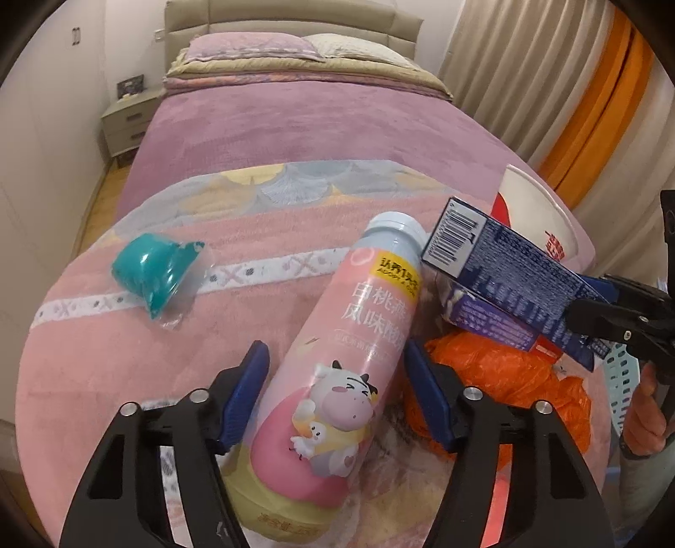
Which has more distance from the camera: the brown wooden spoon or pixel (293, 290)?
Not in frame.
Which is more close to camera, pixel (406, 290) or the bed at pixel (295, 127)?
pixel (406, 290)
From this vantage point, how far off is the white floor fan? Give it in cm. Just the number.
Not in frame.
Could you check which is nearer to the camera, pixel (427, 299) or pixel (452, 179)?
pixel (427, 299)
